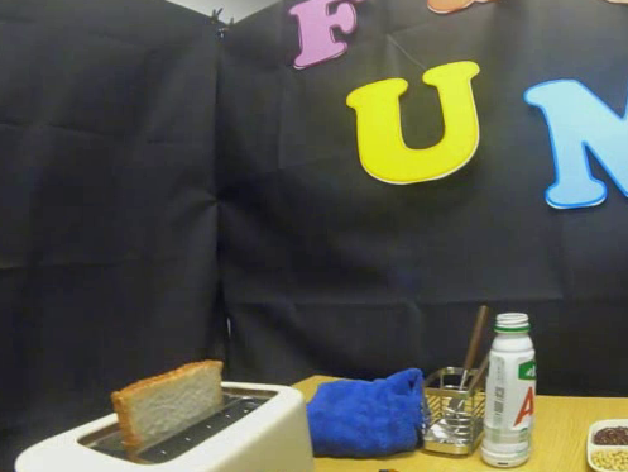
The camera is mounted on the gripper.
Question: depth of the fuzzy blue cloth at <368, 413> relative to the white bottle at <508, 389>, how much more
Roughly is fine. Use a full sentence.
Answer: The front-to-back separation from the white bottle at <508, 389> back to the fuzzy blue cloth at <368, 413> is 10 centimeters.

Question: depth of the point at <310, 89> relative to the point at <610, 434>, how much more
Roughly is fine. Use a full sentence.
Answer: The front-to-back separation from the point at <610, 434> back to the point at <310, 89> is 69 centimeters.

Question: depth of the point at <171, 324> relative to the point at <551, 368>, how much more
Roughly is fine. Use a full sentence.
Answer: The front-to-back separation from the point at <551, 368> back to the point at <171, 324> is 41 centimeters.

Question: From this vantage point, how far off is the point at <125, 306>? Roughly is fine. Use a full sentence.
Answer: Seen from the camera, the point at <125, 306> lies at a depth of 94 centimeters.

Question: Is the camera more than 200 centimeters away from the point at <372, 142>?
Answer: no

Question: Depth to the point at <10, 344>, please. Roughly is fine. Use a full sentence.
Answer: The depth of the point at <10, 344> is 69 centimeters.

